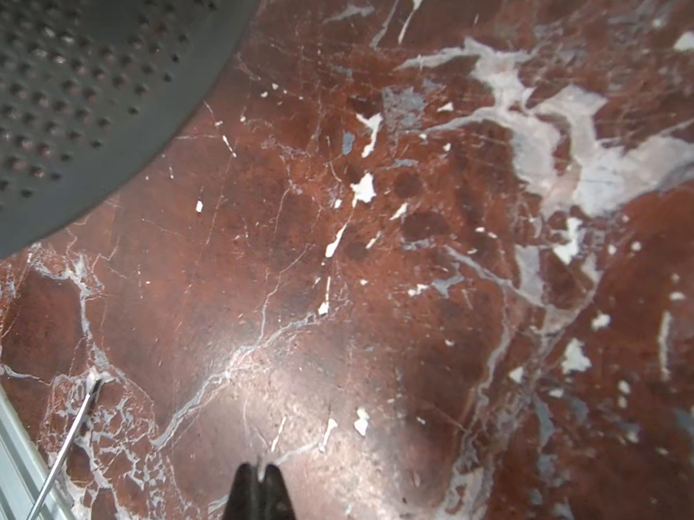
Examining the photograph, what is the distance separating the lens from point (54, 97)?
6.3cm

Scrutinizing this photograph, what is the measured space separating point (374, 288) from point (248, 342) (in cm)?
6.0

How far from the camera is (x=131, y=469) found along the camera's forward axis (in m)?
0.180

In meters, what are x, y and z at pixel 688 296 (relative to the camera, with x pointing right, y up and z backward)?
(0.087, -0.009, -0.128)

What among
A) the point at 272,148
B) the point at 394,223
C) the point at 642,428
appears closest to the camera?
the point at 642,428

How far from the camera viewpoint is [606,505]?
127 millimetres

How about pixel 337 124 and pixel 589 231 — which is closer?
pixel 589 231

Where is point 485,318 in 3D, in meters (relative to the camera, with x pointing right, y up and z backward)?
(0.042, -0.018, -0.141)

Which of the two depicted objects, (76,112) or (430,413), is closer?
(76,112)

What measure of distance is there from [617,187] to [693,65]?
0.035 meters

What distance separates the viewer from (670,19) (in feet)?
0.449

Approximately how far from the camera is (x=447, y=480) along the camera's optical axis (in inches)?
5.46

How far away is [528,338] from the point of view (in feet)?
0.450

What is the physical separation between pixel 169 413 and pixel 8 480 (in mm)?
153

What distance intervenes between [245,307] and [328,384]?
4.8cm

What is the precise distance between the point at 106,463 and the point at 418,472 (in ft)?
0.530

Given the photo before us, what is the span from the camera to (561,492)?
0.130m

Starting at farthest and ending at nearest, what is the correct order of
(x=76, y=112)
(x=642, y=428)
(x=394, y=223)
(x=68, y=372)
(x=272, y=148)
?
1. (x=68, y=372)
2. (x=272, y=148)
3. (x=394, y=223)
4. (x=642, y=428)
5. (x=76, y=112)

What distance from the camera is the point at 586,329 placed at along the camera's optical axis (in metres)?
0.133

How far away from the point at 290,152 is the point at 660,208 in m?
0.120

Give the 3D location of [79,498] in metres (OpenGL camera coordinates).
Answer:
(-0.148, -0.126, -0.190)

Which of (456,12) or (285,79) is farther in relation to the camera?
(285,79)

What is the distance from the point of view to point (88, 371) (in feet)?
0.651
